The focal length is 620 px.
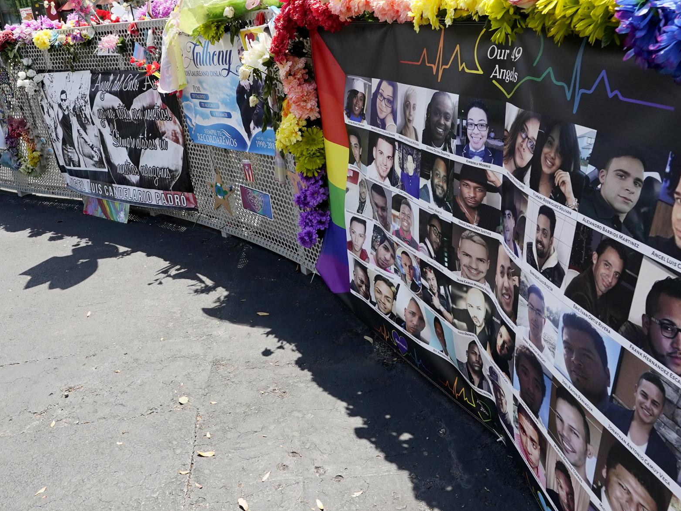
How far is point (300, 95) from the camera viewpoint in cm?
418

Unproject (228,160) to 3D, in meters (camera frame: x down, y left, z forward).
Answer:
(-0.87, 1.05, 5.61)

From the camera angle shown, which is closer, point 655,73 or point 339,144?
point 655,73

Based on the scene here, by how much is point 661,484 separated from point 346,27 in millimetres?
2811

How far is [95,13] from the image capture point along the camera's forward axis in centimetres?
649

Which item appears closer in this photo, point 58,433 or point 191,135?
point 58,433

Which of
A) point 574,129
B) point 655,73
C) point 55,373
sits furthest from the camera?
point 55,373

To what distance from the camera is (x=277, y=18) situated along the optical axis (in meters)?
4.13

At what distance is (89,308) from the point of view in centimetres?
477

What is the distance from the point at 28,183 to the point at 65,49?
90.7 inches

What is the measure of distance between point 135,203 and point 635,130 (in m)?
5.67

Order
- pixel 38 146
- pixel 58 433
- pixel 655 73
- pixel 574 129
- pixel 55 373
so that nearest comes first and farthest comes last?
1. pixel 655 73
2. pixel 574 129
3. pixel 58 433
4. pixel 55 373
5. pixel 38 146

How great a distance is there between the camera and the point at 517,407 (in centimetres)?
280

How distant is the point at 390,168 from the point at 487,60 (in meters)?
1.04

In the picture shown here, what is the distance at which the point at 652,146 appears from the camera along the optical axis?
5.69ft

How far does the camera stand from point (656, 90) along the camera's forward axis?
5.53ft

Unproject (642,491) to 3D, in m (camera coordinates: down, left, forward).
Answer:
(0.70, -0.88, 1.95)

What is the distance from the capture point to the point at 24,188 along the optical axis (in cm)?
813

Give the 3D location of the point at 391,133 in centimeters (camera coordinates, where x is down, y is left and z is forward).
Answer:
(-65, -25, 339)

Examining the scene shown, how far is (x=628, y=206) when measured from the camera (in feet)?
6.04

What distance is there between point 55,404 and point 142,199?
3.31 metres

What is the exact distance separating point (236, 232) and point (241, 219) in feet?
0.56

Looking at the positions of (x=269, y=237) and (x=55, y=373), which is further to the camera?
(x=269, y=237)
